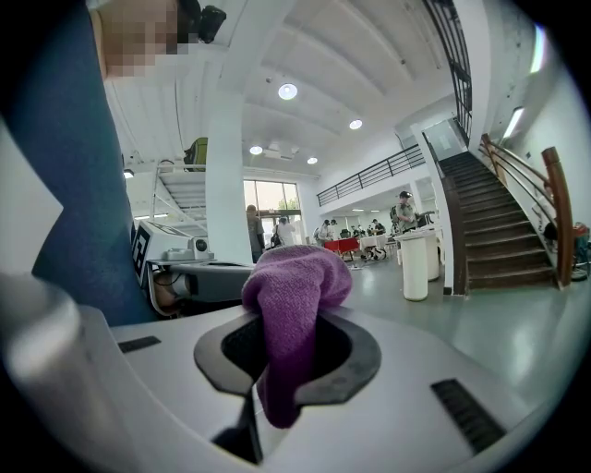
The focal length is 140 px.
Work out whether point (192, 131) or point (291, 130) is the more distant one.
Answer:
point (291, 130)
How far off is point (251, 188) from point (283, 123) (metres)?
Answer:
3.50 m
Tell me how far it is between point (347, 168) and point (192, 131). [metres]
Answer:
6.69 m
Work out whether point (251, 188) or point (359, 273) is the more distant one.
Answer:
point (251, 188)
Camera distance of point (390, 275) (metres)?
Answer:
2.21 m
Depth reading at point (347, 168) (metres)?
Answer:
6.38 m
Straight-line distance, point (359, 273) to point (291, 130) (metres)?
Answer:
5.72 m
